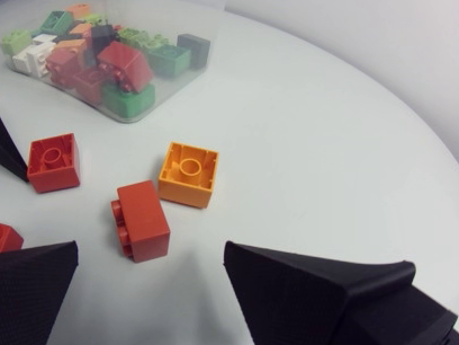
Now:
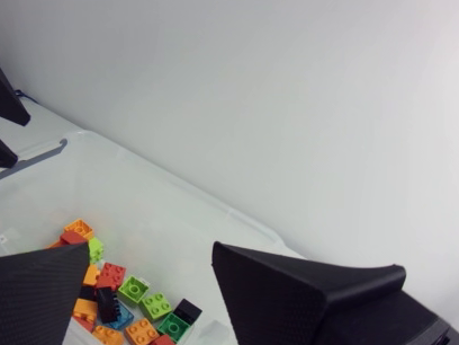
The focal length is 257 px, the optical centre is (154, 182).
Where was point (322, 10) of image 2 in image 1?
out of view
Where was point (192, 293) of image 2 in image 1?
[193, 25]
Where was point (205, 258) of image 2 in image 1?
out of view
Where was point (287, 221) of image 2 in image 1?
[308, 20]
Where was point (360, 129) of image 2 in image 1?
out of view
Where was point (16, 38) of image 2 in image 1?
out of view
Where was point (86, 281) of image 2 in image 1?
[76, 32]
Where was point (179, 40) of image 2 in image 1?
out of view
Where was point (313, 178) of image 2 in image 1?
out of view
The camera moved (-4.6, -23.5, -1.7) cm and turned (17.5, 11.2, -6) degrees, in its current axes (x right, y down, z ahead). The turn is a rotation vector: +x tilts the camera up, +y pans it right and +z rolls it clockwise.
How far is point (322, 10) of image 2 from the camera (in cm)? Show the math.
Match in image 1: out of view, so can't triangulate
Depth ≈ 28.7 cm
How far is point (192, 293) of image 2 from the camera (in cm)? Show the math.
Match in image 1: (193, 25)
Lens distortion: too large to triangulate
Depth ≈ 31.0 cm
